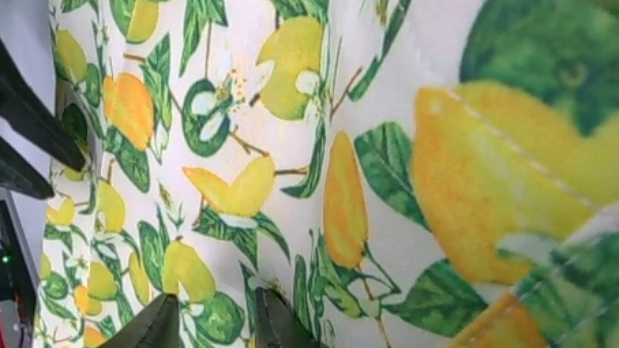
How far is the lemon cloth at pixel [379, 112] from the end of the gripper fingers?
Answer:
approximately 3.0 in
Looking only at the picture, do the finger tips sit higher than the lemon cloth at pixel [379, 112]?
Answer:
no
